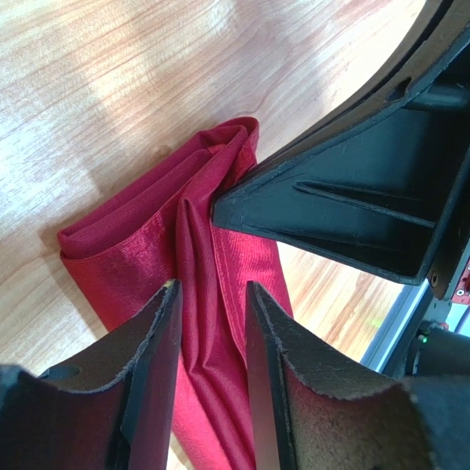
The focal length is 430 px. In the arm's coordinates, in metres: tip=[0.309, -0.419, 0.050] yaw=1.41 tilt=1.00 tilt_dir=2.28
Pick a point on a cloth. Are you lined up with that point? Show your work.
Cloth: at (147, 240)
Going straight down, the gripper lands at: (162, 276)
Gap right in the picture ≈ -0.008 m
Gap up in the picture ≈ 0.016 m
Picture right, in the arm's axes = (cos(yaw), sin(yaw)) = (cos(1.41), sin(1.41)) = (0.160, 0.987)
Picture up, in the arm's axes = (-sin(yaw), cos(yaw)) = (-0.987, 0.160)
Move = gap right · picture right + gap up · picture up = -0.008 · (0.160, 0.987) + 0.016 · (-0.987, 0.160) = (-0.017, -0.005) m
Target = tip + move = (0.309, -0.419) + (-0.017, -0.005) = (0.292, -0.424) m
Length of the move = √((-0.017)² + (-0.005)²) = 0.018 m
Lined up (within 0.02 m)? 0.018 < 0.02, so yes
